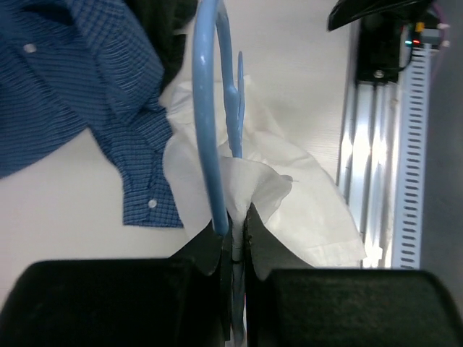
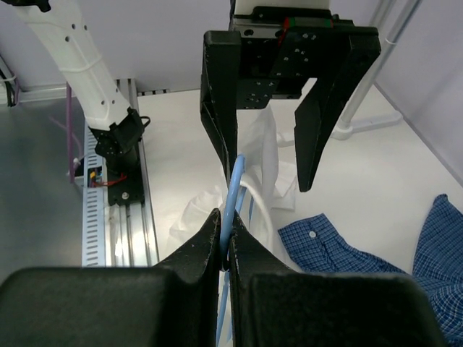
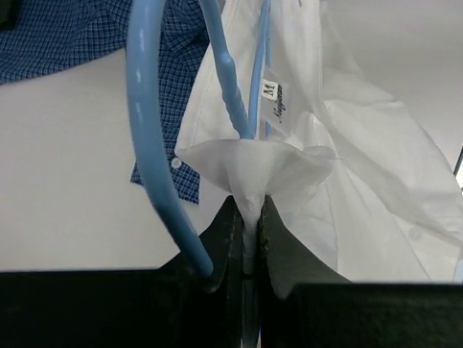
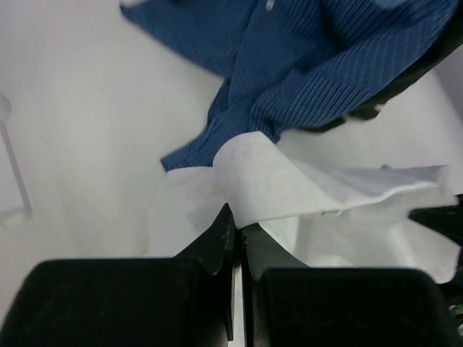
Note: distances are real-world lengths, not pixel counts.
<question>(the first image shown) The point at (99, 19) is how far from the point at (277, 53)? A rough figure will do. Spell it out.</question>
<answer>thirty-two centimetres</answer>
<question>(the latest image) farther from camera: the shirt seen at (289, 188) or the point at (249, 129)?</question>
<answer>the point at (249, 129)</answer>
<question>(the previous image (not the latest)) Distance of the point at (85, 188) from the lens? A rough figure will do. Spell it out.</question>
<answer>forty-seven centimetres</answer>
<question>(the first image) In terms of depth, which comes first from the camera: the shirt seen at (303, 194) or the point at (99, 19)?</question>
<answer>the point at (99, 19)</answer>
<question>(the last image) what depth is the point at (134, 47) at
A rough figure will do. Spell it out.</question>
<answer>fifty centimetres</answer>
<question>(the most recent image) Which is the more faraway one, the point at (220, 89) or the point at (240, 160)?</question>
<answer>the point at (220, 89)</answer>
